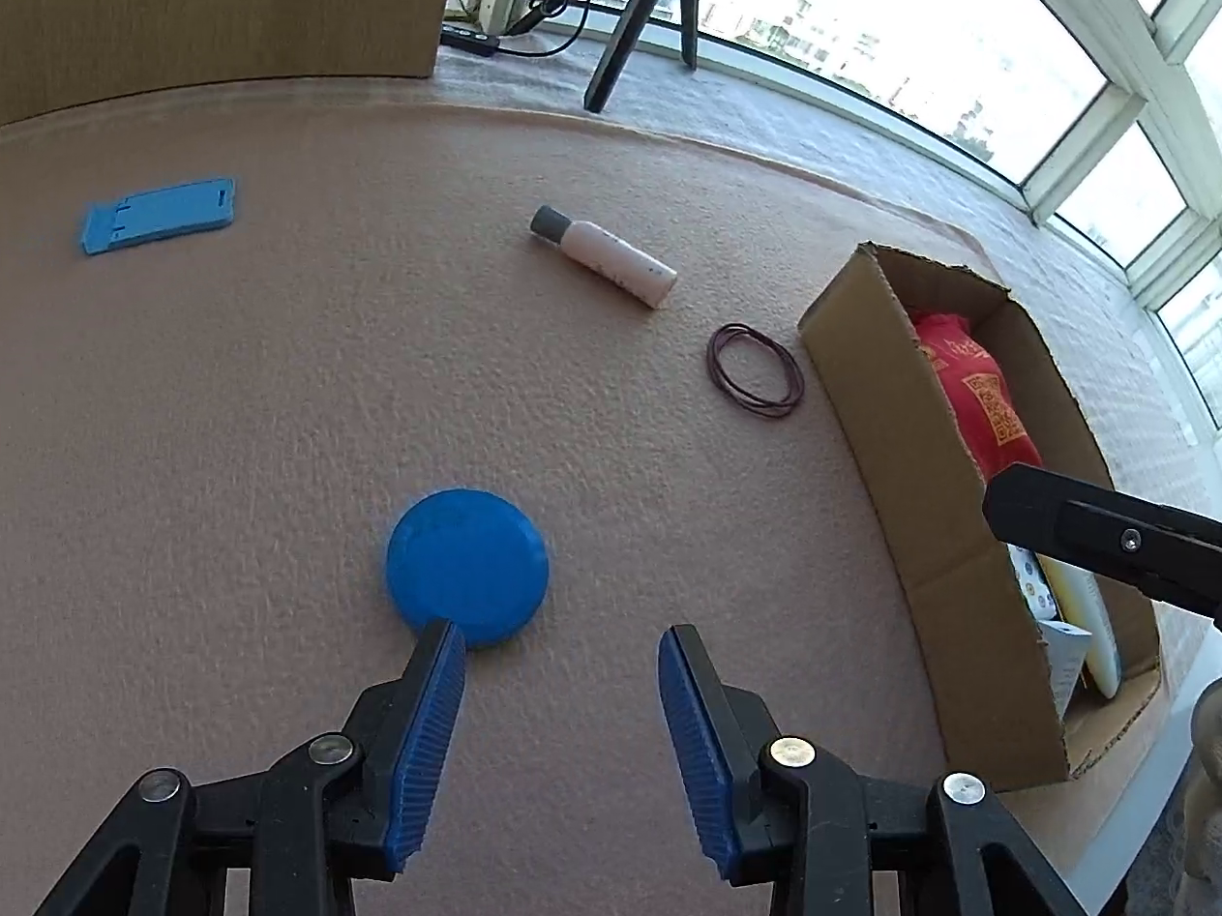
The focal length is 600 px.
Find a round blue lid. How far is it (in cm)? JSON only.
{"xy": [466, 567], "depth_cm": 17.3}
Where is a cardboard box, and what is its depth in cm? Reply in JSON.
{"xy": [878, 409], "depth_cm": 24.2}
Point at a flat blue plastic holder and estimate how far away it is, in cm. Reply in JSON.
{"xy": [157, 213], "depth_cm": 21.2}
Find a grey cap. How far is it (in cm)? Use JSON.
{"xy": [551, 224], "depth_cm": 25.7}
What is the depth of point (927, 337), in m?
0.25
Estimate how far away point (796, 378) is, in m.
0.27
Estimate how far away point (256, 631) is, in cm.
15.8
